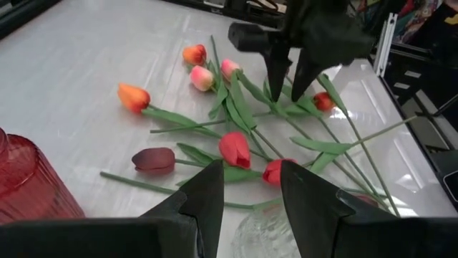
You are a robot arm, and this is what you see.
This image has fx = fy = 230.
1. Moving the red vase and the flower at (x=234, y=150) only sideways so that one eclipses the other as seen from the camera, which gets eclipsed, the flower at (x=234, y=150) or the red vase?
the flower
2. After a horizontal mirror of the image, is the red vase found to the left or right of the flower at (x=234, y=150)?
right
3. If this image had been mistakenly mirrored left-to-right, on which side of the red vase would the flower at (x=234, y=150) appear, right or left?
left
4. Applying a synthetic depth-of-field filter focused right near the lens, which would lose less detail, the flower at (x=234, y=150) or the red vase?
the red vase
